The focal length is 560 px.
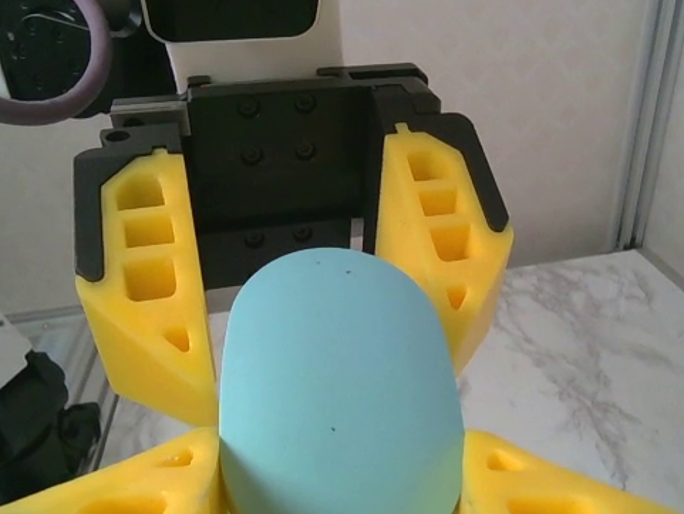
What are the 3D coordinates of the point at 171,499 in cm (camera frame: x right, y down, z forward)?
(-2.1, 3.0, 6.9)

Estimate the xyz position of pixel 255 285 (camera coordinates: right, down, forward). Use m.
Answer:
(-0.017, 0.005, 0.107)

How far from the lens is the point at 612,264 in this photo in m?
0.78

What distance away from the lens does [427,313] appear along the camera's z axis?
106mm

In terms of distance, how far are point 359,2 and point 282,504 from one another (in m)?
0.65

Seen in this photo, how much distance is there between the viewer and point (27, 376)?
0.48 m

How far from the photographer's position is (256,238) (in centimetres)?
17.8

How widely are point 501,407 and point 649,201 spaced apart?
433 mm

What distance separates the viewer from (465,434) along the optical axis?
8.9 cm

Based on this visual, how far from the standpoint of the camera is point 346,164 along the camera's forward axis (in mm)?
174

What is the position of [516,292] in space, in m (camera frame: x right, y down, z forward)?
(0.232, 0.047, 0.740)

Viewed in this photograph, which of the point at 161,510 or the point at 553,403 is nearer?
the point at 161,510

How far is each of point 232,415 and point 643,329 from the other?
0.68 meters

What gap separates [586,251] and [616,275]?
0.417 feet

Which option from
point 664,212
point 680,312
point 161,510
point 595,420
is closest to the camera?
point 161,510

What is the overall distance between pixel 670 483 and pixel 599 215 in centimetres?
45.6

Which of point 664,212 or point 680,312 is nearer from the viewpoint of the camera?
point 680,312

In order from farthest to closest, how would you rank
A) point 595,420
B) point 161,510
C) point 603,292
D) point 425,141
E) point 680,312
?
point 603,292 → point 680,312 → point 595,420 → point 425,141 → point 161,510

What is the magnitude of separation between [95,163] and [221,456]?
0.08 meters

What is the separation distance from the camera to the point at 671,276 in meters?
0.75

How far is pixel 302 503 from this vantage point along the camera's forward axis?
81mm

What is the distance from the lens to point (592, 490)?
0.233ft

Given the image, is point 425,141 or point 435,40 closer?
point 425,141
